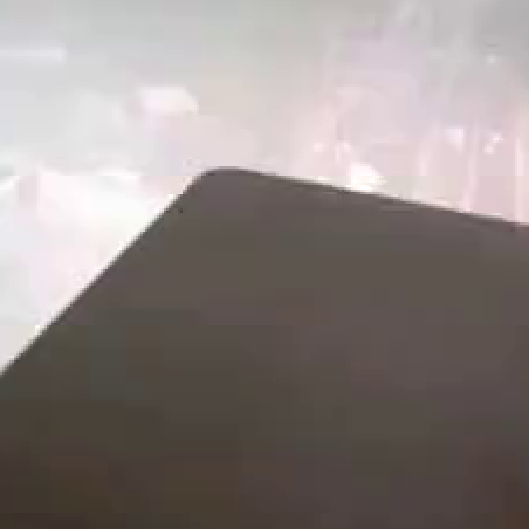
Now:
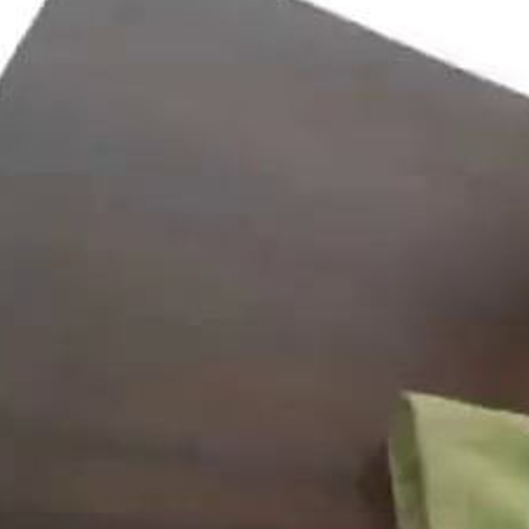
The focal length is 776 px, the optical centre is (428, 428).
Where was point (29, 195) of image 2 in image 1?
[53, 410]
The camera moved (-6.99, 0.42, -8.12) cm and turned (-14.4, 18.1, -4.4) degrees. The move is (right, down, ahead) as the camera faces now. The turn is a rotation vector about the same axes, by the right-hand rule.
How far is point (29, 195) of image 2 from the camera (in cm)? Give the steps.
Same point in image 1: (53, 410)
Lens distortion: small
Corrected for the turn = (53, 410) rotated by (14.4, -18.1, 4.4) degrees = (-340, 126)
Shift in x = -340 - 29 = -369 px
Pixels from centre = -340 - 428 = -768 px
Depth = (focal length × move right - pixels from centre × move ahead) / shift = (776 × (-6.99) - (-768) × (-8.12)) / (-369) = (-5424.24 - 6236.16) / (-369) = -11660.4 / (-369) = 31.6 cm
